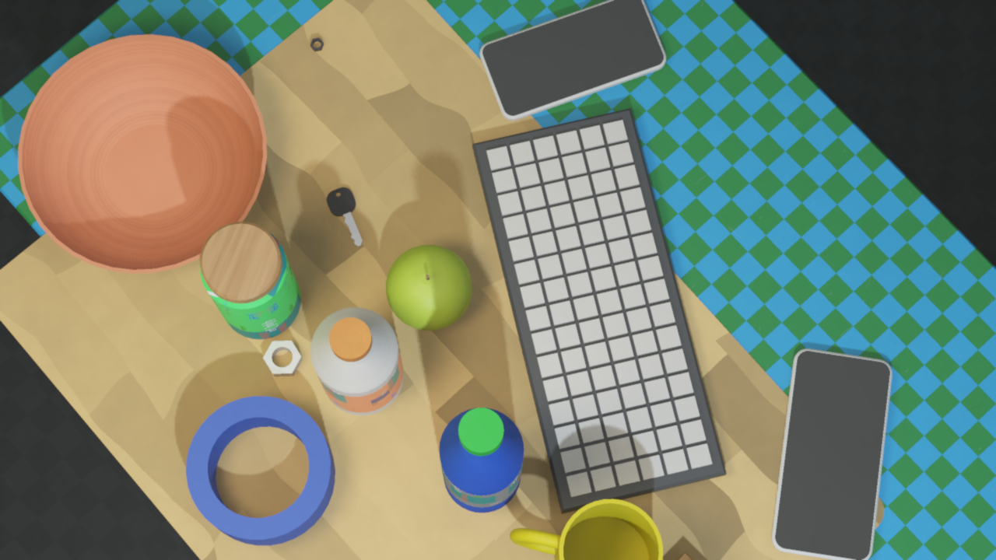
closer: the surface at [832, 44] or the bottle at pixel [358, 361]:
the bottle at pixel [358, 361]
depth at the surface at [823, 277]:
5.3 feet
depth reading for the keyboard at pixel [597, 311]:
5.2 feet
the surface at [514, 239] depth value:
5.3 feet
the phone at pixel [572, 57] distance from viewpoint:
5.4 feet
